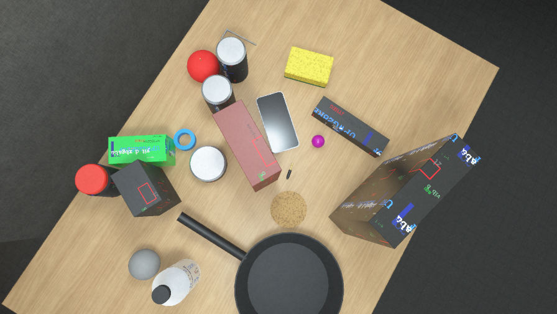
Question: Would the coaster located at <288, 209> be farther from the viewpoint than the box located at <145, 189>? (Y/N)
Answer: Y.

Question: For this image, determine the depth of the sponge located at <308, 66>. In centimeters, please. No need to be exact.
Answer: 86

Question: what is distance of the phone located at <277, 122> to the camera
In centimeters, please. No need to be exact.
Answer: 87

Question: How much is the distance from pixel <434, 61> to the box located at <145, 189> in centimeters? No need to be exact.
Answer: 76

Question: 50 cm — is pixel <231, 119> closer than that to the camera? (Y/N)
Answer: N.

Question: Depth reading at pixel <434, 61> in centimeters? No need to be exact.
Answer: 91

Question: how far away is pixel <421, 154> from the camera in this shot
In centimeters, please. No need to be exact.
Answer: 61

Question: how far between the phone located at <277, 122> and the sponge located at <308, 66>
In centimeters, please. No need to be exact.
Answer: 15

